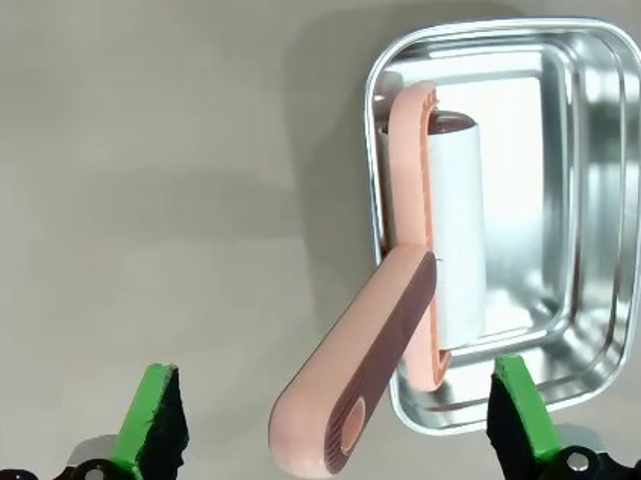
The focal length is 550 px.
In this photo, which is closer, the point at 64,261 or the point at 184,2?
the point at 184,2

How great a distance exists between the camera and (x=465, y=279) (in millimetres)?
233

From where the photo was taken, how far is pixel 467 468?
13.17 inches

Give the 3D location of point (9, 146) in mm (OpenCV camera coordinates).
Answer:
(-153, -45, 239)

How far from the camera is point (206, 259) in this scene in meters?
0.268

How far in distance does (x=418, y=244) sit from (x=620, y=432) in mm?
263

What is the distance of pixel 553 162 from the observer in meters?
0.268

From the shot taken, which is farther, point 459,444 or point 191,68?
point 459,444

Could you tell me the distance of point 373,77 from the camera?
0.627 feet

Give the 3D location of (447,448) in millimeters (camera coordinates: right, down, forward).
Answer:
(80, 133, 326)

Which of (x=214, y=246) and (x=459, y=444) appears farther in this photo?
(x=459, y=444)

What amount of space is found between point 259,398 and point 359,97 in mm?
171

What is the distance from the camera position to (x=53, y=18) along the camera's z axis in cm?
22.1

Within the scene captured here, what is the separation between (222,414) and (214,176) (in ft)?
0.451

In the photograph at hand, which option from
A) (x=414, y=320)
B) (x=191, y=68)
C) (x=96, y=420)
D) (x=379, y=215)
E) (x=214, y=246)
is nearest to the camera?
(x=414, y=320)

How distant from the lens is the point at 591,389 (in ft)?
0.821

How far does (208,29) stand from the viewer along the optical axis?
0.231 metres

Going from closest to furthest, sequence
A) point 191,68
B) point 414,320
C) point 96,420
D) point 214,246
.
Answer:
point 414,320 → point 191,68 → point 214,246 → point 96,420

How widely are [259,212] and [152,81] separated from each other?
8.1cm

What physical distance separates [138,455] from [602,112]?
24.1 cm

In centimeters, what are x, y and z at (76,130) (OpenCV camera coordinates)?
(-11.6, -5.1, 24.0)

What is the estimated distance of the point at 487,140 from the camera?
0.261 meters

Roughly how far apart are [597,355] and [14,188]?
31.1 cm
